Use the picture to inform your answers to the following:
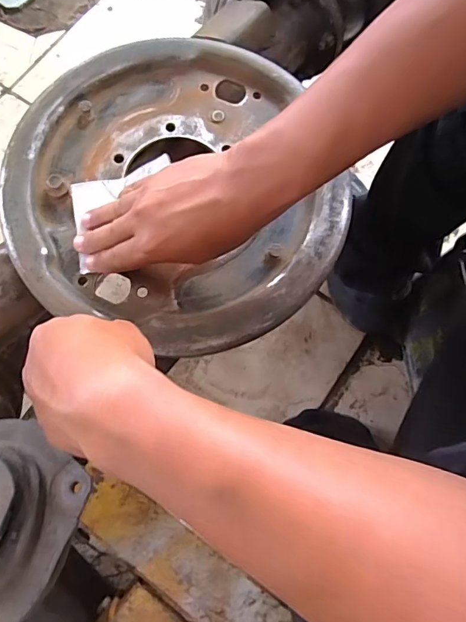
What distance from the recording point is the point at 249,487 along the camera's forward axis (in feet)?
0.64

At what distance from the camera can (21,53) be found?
2.689ft

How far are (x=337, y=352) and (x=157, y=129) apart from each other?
46.3 cm

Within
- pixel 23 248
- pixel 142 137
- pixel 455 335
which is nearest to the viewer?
pixel 23 248

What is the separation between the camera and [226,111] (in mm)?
413

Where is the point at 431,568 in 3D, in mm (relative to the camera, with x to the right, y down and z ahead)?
(69, 90, 177)

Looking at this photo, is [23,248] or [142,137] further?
[142,137]

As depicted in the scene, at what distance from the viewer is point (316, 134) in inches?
10.80

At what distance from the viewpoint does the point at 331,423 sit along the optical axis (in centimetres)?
58.3

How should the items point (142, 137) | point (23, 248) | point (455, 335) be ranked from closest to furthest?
1. point (23, 248)
2. point (142, 137)
3. point (455, 335)

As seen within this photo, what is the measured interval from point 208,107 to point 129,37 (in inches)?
24.31

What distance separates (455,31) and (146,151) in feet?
0.84

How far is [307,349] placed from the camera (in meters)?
0.73

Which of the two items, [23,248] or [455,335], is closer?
[23,248]

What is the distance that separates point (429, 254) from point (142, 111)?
1.337 feet

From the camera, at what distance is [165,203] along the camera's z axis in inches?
11.80

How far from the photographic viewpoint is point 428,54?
0.25m

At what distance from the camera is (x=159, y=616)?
49.0 cm

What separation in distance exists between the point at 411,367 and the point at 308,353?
0.493 ft

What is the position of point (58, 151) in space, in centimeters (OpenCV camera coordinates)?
(-16.3, -15.1, 39.1)

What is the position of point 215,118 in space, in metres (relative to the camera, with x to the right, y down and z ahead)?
(-0.020, -0.184, 0.410)

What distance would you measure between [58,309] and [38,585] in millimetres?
185
